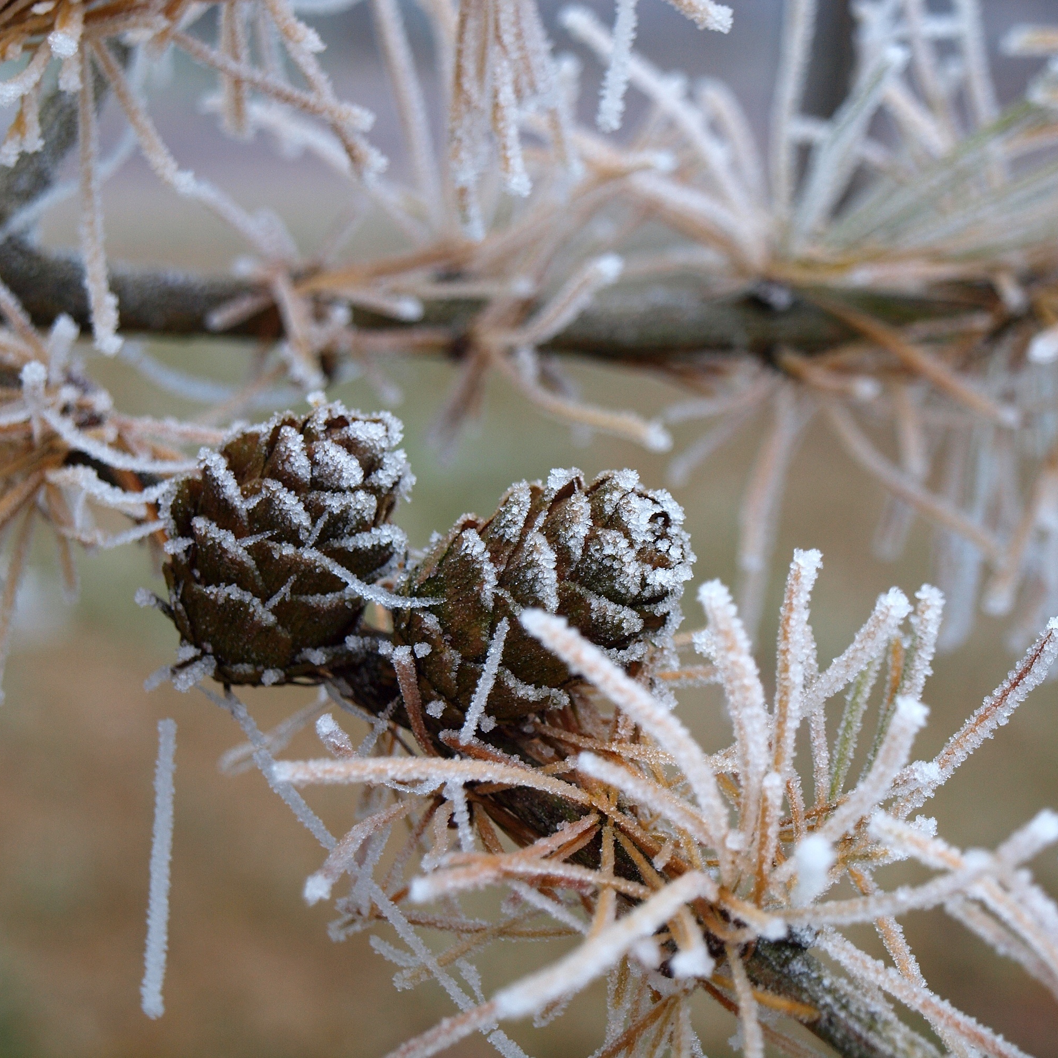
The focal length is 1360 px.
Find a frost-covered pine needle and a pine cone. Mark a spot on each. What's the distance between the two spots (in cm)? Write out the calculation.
Frost-covered pine needle: pixel (159, 872), depth ~ 11.9 cm
Pine cone: pixel (553, 571), depth ~ 11.5 cm
Difference across the image ~ 4.4 cm
Depth difference = 11.9 - 11.5 = 0.4 cm
Total distance = sqrt(difference across the image**2 + depth difference**2) = sqrt(4.4**2 + 0.4**2) = 4.4 cm
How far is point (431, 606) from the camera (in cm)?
11.9
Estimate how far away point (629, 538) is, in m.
0.114
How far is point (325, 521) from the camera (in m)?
0.118
